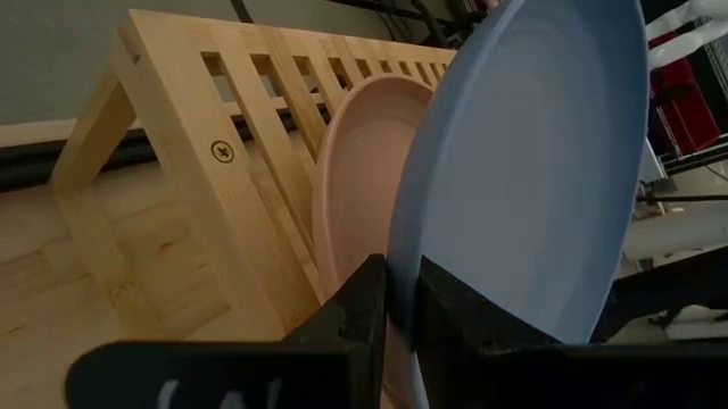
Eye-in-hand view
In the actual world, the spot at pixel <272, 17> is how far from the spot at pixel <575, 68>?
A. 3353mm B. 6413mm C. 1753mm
C
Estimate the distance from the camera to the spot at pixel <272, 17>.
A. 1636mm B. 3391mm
A
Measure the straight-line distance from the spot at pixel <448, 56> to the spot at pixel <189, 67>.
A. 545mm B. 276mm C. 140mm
B
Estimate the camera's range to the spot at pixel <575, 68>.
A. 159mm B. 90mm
A
